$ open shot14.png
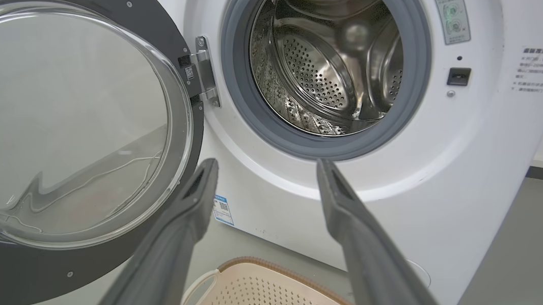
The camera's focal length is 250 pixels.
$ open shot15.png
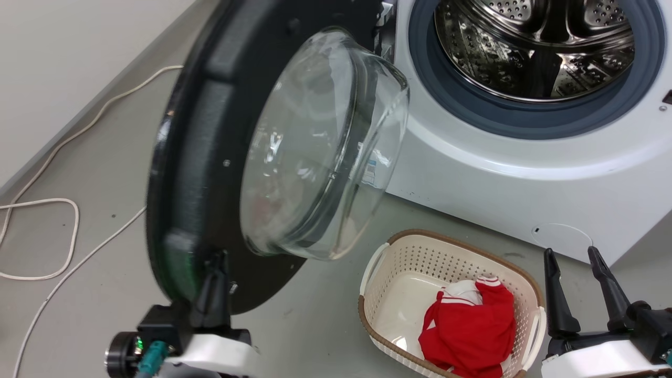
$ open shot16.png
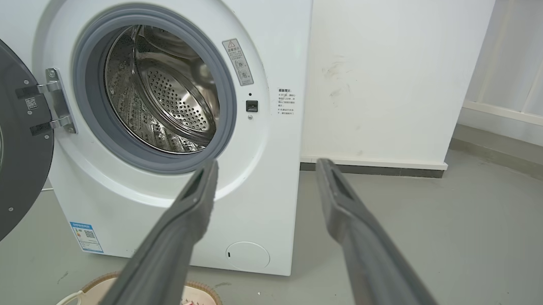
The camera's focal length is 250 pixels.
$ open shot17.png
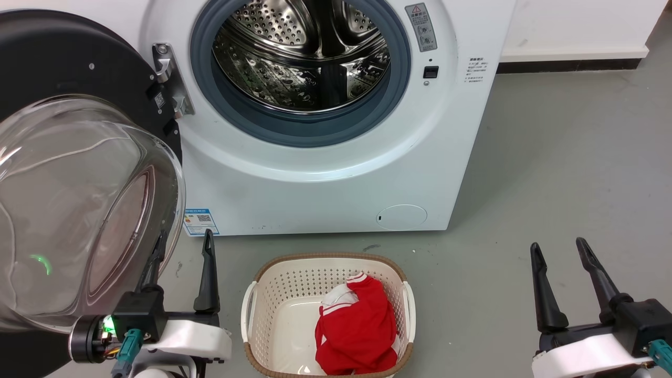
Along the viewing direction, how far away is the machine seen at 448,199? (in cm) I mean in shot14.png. 38.5
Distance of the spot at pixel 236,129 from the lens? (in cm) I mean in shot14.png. 55.6
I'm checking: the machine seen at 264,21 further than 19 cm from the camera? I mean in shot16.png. yes
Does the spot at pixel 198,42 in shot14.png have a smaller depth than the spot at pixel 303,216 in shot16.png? yes
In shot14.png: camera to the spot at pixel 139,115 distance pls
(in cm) 42.3
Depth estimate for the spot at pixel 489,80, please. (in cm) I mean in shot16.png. 127.6
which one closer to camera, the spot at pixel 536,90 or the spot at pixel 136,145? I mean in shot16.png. spot at pixel 136,145
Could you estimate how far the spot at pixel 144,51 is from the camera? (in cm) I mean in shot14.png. 40.2
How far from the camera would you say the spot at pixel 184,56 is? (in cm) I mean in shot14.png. 45.5
